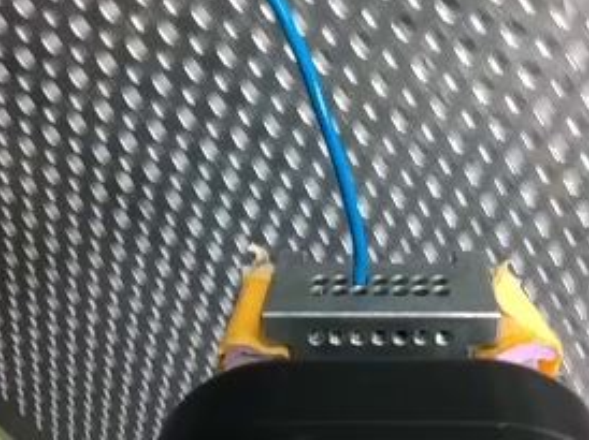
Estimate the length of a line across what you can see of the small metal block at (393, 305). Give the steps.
True span ≈ 3.9 cm
Edges: (265, 305), (495, 305)
Span in the image = 495 - 265 = 230 px
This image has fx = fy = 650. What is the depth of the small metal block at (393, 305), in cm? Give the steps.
Depth = focal length · true span / span in the image = 650 · 3.9 / 230 = 11.0 cm
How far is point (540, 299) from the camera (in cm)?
34.4
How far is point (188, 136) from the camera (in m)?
0.33
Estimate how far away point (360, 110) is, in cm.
29.8
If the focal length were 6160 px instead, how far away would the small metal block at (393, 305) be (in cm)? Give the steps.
Depth = focal length · true span / span in the image = 6160 · 3.9 / 230 = 104.5 cm
